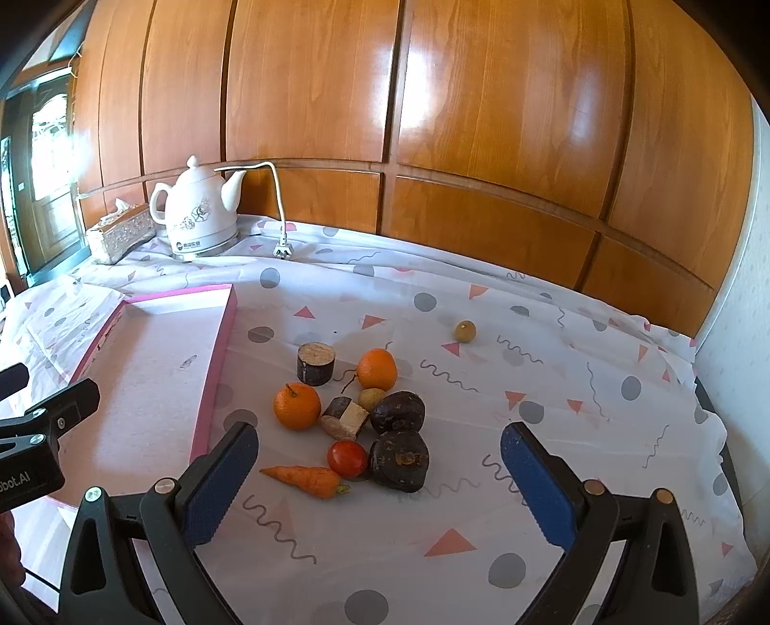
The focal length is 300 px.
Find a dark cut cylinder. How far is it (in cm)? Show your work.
Pixel: (314, 356)
Endpoints: (297, 364), (334, 364)
Apparent size = 334 - 297 = 37 px
Physical size: about 3.5 cm
Depth = focal length * physical size / apparent size = 300 * 3.5 / 37 = 28.4 cm
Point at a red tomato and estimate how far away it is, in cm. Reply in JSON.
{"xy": [349, 458], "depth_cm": 20.1}
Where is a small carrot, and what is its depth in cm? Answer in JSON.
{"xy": [322, 482], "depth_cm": 18.5}
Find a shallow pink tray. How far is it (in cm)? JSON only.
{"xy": [156, 359], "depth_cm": 26.8}
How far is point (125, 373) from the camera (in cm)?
24.3
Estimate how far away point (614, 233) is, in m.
0.379
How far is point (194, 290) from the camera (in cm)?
33.9
